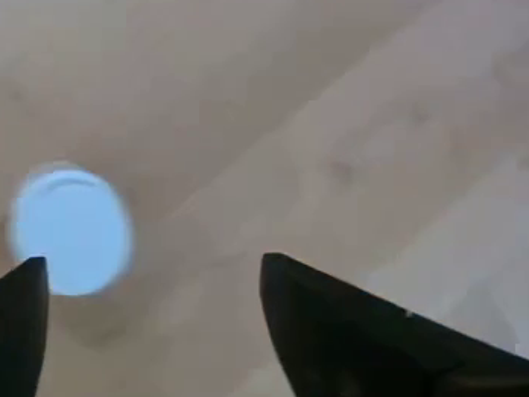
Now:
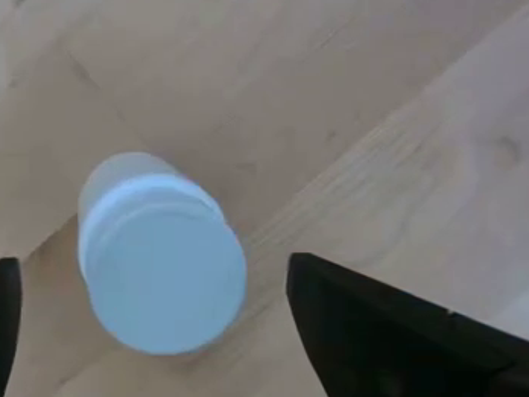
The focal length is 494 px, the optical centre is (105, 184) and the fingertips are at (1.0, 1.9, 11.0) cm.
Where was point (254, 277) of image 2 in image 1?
[147, 265]
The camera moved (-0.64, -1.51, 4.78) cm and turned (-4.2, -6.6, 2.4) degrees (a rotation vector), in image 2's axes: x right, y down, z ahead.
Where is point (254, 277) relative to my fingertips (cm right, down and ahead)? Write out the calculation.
Same point in image 1: (147, 265)
Lens distortion: small
Corrected for the turn = (147, 265) rotated by (4.2, 6.6, -2.4) degrees = (207, 226)
Shift in y = 226 − 277 = -51 px
Pixels from centre = 226 − 184 = 42 px
Depth = (focal length × move down − pixels from centre × move ahead) ÷ shift = (494 × (-1.51) − 42 × 4.78) ÷ (-51) = (-745.94 − 200.76) ÷ (-51) = -946.7 ÷ (-51) = 18.6 cm
Right of the camera = (x − centre x) × depth ÷ focal length = (254 − 105) × 18.6 ÷ 494 = 5.6 cm
Down from the camera = (y − centre y) × depth ÷ focal length = (277 − 184) × 18.6 ÷ 494 = 3.5 cm
Offset = (right, down, depth) − fingertips = (5.6, 3.5, 18.6) − (1.0, 1.9, 11.0) = (4.6, 1.6, 7.6) cm
Between the fingers? no
